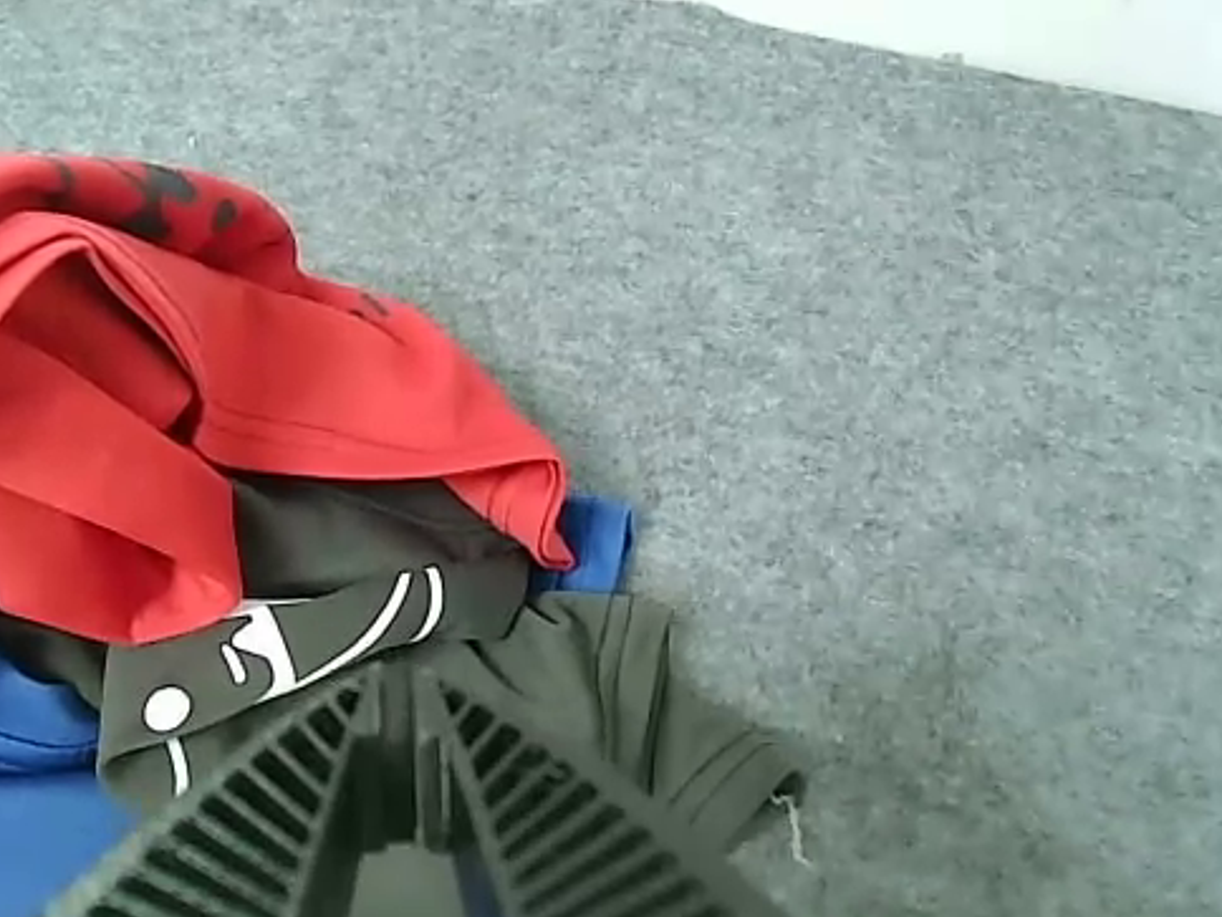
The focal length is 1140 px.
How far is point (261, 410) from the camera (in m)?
0.29
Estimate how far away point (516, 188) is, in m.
0.45
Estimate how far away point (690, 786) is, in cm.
31.9
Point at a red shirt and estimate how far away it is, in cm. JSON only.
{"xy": [39, 352], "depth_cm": 22.3}
